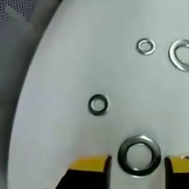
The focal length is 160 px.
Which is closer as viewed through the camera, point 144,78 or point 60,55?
point 144,78

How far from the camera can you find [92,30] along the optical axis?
0.549 feet

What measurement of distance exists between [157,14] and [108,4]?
6.2cm

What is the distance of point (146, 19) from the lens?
0.512 ft

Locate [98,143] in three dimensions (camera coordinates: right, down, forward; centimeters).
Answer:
(0.2, 4.2, 13.3)

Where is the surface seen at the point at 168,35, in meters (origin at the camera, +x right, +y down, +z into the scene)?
(0.075, -0.062, 0.144)

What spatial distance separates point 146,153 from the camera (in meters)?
0.120

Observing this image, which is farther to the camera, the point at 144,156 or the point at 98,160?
the point at 144,156

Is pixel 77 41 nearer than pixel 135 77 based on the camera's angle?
No

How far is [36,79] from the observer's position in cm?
16.7

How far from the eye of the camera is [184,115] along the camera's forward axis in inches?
4.74

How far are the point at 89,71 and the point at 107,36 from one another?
44 millimetres

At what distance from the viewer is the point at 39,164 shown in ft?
0.462

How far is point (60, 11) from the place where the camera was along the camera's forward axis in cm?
19.2

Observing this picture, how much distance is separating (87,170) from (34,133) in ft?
0.275

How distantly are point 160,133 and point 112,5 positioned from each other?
0.156 metres

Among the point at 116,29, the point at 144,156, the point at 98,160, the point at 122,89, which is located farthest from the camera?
the point at 116,29

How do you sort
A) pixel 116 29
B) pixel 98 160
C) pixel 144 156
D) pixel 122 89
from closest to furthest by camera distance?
pixel 98 160
pixel 144 156
pixel 122 89
pixel 116 29

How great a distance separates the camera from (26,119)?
0.157 metres

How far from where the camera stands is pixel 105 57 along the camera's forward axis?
0.154 meters

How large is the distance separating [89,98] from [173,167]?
92 mm

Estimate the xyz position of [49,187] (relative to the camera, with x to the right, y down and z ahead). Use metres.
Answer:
(-0.049, 0.090, 0.132)

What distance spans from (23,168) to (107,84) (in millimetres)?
125
